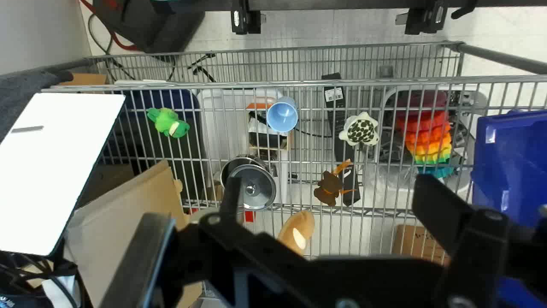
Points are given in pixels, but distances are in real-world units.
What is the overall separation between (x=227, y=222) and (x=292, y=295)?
0.046 metres

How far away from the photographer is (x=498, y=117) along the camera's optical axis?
0.443 metres

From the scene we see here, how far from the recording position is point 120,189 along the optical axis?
567mm

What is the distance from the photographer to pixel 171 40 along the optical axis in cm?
117.5

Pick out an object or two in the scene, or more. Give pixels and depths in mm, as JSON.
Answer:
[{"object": "cardboard box", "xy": [111, 227], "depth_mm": 556}, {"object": "blue cup", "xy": [282, 115], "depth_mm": 502}, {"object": "loaf", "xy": [299, 229], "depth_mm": 587}, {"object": "brown toy", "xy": [328, 188], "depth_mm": 574}, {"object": "turtle toy", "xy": [361, 130], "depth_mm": 521}, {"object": "pot", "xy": [229, 168], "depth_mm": 603}]

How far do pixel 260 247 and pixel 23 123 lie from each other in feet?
2.281

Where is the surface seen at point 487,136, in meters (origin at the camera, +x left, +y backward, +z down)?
(-0.298, -0.439, -0.026)

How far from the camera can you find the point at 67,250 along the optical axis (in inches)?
19.63

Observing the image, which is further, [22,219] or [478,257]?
[22,219]

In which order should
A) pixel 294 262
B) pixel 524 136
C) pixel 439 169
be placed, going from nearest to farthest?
pixel 294 262
pixel 524 136
pixel 439 169

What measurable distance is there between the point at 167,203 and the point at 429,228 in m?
0.602

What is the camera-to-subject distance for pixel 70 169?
0.528 m

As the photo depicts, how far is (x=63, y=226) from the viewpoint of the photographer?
476mm

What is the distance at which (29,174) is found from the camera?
530 mm

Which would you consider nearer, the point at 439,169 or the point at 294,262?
the point at 294,262

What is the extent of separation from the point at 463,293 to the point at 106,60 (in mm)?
1526

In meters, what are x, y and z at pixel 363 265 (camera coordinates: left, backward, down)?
(-0.027, -0.094, 0.033)

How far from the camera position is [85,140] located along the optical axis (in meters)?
0.559
